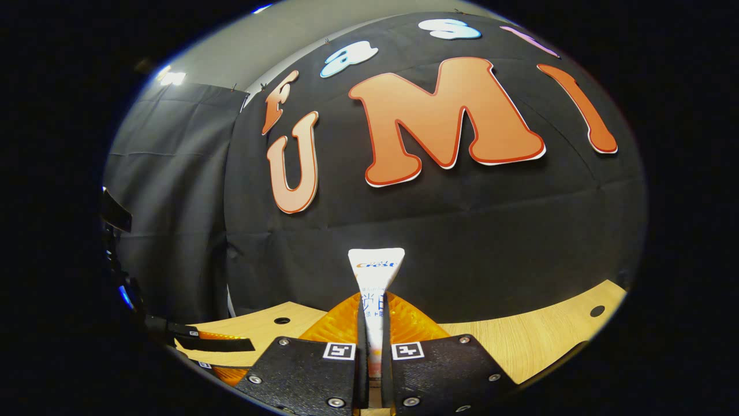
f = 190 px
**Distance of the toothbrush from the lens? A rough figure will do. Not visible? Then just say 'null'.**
null

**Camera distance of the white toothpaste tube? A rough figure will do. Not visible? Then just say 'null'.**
Looks like 14 centimeters.

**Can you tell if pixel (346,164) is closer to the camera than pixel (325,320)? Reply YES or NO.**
NO

